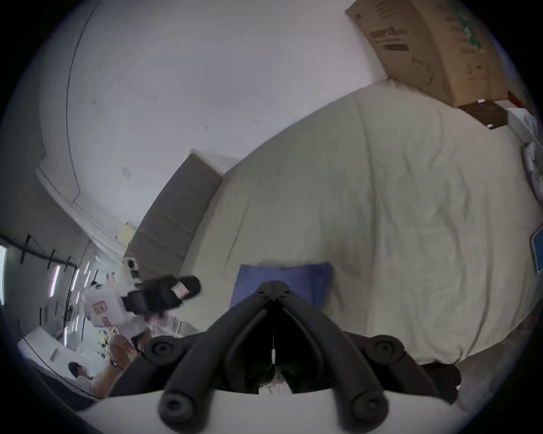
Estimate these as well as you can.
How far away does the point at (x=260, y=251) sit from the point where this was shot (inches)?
18.1 in.

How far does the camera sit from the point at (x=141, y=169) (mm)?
1465 mm.

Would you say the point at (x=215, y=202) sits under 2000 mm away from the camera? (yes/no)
Yes.

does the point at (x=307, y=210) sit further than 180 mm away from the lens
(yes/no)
Yes.

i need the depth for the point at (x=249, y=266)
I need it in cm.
45.3 cm.

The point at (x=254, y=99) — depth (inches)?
33.8 in.

